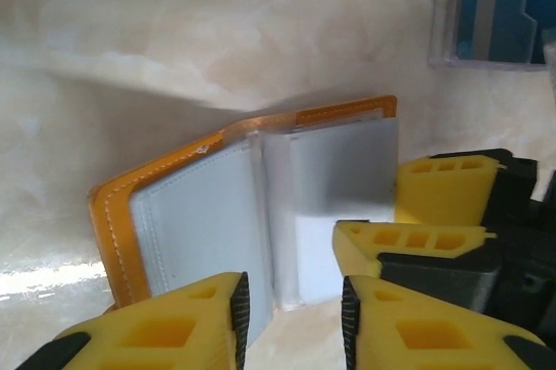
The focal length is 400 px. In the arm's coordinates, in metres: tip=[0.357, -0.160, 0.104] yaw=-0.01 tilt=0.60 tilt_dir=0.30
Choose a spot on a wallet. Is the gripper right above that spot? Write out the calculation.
Wallet: at (251, 199)
Going straight down, the gripper lands at: (200, 200)
Error right in the image ≈ 0.027 m
Error up in the image ≈ -0.011 m
Image right, in the arm's axes = (cos(yaw), sin(yaw)) = (cos(-0.01), sin(-0.01)) = (1.000, -0.010)
Image up, in the arm's axes = (-sin(yaw), cos(yaw)) = (0.010, 1.000)
Move = error right * image right + error up * image up = 0.027 * (1.000, -0.010) + (-0.011) * (0.010, 1.000) = (0.027, -0.011) m
Target = tip + move = (0.357, -0.160) + (0.027, -0.011) = (0.384, -0.171) m
Distance to move = sqrt(0.027^2 + (-0.011)^2) = 0.029 m
Lined up (within 0.02 m)? 0.029 >= 0.02, so no
